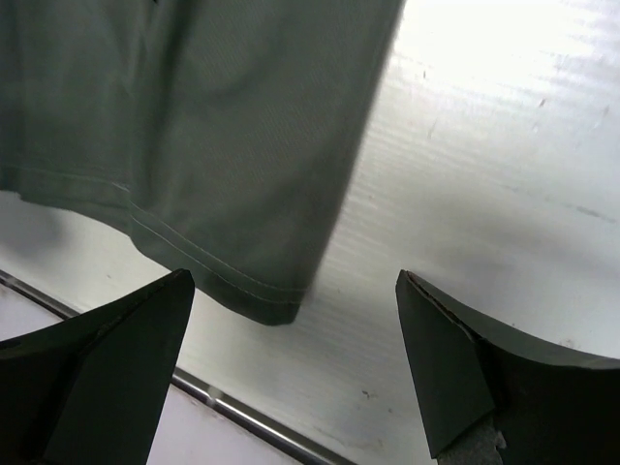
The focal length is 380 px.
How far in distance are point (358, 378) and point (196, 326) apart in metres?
0.090

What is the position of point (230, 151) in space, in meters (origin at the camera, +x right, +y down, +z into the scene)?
(-0.036, -0.039, 0.169)

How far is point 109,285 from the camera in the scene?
218 mm

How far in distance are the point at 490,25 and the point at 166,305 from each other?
0.461ft

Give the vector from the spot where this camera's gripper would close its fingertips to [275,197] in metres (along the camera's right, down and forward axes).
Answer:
(-0.009, -0.034, 0.016)

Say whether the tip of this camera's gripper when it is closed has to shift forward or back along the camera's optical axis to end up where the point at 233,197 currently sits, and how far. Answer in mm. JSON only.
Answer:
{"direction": "forward", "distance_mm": 24}

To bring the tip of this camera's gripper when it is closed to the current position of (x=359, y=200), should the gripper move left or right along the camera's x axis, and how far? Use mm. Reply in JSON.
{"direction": "right", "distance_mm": 26}

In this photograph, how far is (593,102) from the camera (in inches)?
4.74

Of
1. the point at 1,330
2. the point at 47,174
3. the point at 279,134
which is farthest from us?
the point at 1,330

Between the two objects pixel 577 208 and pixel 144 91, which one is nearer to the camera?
pixel 577 208

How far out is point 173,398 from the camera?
0.723ft

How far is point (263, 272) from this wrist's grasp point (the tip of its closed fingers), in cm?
2.9

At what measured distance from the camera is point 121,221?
201 mm

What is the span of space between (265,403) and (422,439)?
81 millimetres

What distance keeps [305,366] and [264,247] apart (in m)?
0.063

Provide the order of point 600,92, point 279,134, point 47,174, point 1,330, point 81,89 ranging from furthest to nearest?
point 1,330 > point 47,174 > point 81,89 > point 279,134 > point 600,92

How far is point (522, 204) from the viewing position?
0.135 metres

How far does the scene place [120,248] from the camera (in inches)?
8.14

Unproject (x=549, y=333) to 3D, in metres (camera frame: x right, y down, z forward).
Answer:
(0.092, 0.037, 0.144)

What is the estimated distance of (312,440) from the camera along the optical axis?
0.650 feet

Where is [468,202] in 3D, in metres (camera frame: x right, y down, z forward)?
(0.059, -0.013, 0.141)

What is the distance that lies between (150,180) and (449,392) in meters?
0.161

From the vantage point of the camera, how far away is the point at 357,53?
140mm

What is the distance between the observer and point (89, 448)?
0.082 m

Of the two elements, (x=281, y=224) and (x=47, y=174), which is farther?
(x=47, y=174)

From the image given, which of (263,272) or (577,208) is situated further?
(263,272)

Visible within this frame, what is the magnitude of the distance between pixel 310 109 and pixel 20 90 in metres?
0.162
